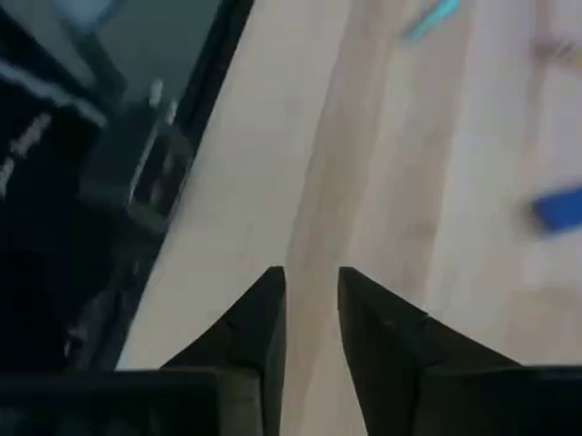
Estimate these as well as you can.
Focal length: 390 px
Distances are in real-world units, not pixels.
the spot at pixel (18, 64) to the spot at pixel (576, 360) dist	36 centimeters.
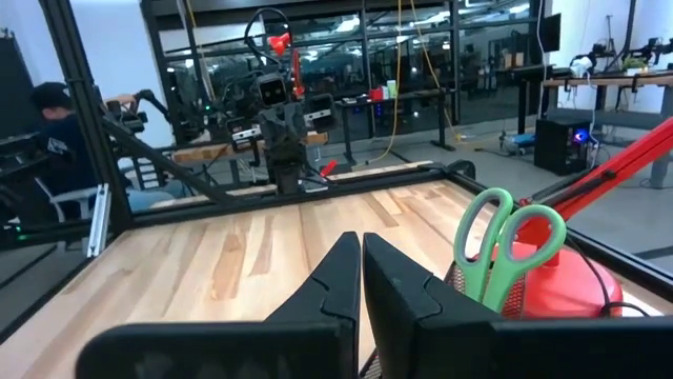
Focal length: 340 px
the spot at pixel (477, 115) to the spot at pixel (634, 150) dist	480 centimeters.
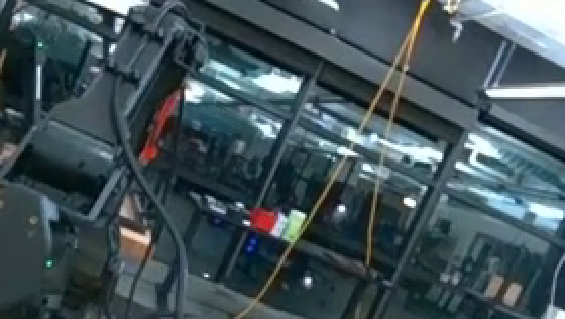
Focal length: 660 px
the spot at pixel (479, 255) to the spot at pixel (85, 5) dist	318 centimeters.
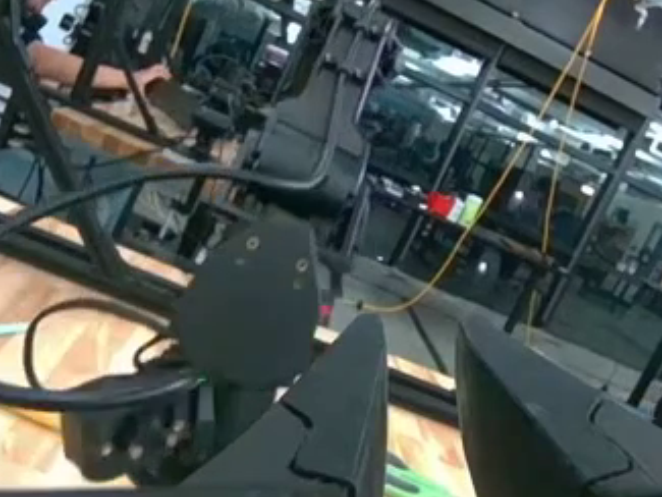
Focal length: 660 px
the spot at pixel (483, 39) to the spot at pixel (459, 481) dist	406 centimeters.
